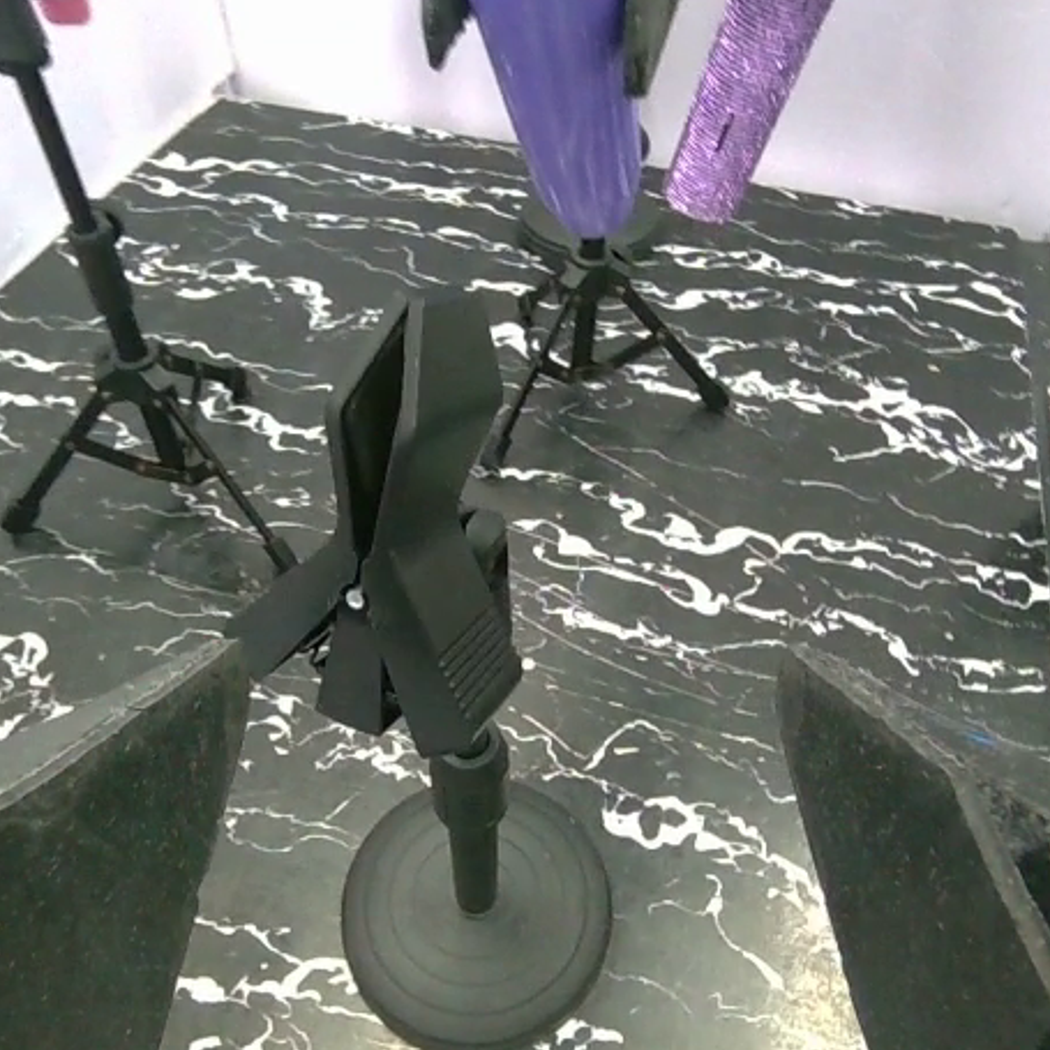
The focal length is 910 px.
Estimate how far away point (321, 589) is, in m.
0.154
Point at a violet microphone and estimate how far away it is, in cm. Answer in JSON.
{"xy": [767, 33], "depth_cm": 34.7}
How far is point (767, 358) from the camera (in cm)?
60.2
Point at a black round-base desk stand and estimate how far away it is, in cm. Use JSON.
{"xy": [476, 915], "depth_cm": 35.5}
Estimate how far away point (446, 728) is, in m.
0.157
